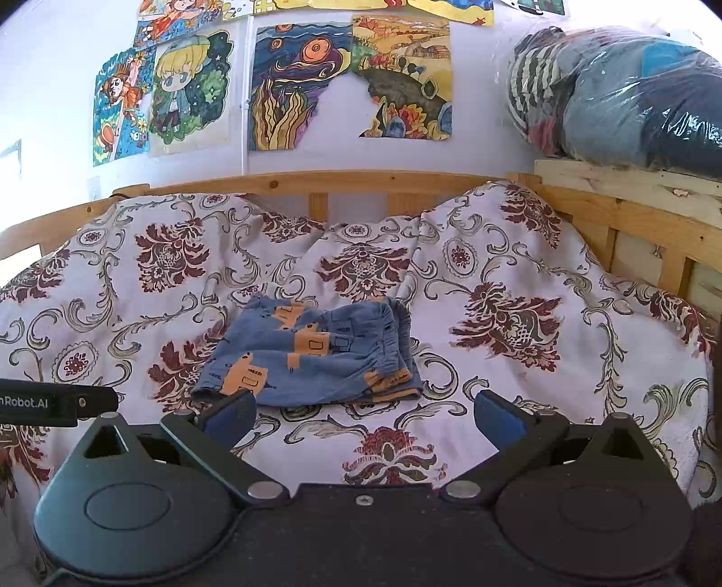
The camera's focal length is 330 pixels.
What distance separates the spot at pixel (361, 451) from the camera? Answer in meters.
about 0.240 m
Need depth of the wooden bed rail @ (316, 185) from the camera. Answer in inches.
about 30.1 in
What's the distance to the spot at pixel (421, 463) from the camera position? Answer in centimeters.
about 22.8 cm
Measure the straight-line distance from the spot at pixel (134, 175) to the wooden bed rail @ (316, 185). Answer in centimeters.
about 57.3 cm
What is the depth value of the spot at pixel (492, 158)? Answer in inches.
about 31.4 in
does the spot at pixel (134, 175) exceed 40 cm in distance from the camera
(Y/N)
Y
